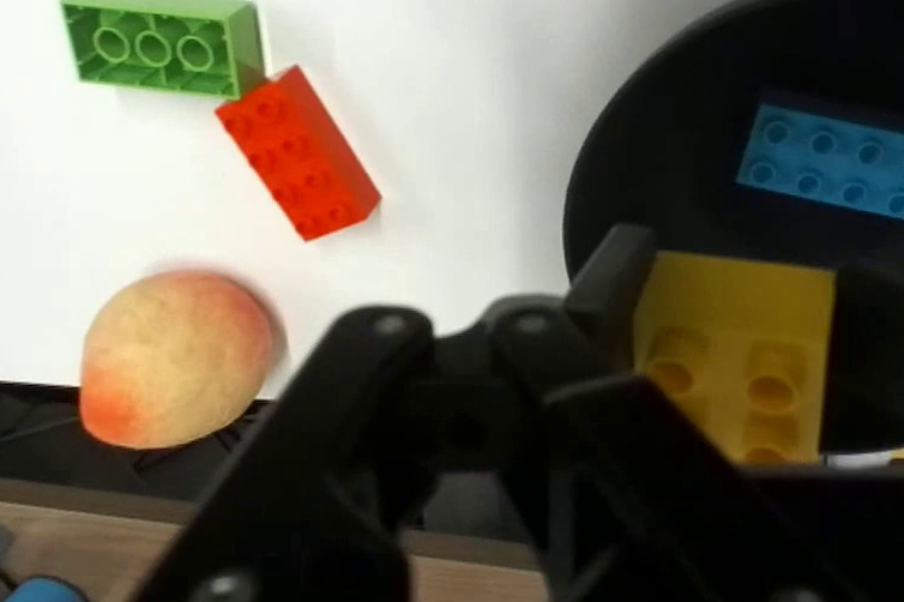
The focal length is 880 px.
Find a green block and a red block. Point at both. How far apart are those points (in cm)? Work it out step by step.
Green block: pixel (163, 43), depth ≈ 33.3 cm
Red block: pixel (303, 155), depth ≈ 34.4 cm
Difference in the image plane ≈ 6.4 cm
Depth difference = 34.4 - 33.3 = 1.1 cm
Distance = √(difference in the image plane² + depth difference²) = √(6.4² + 1.1²) = 6.5 cm
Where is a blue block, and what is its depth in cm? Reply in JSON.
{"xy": [839, 160], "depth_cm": 29.6}
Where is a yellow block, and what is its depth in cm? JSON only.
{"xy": [743, 353], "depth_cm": 14.4}
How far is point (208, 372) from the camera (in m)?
0.364
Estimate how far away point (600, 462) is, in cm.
9.2
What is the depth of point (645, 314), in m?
0.147
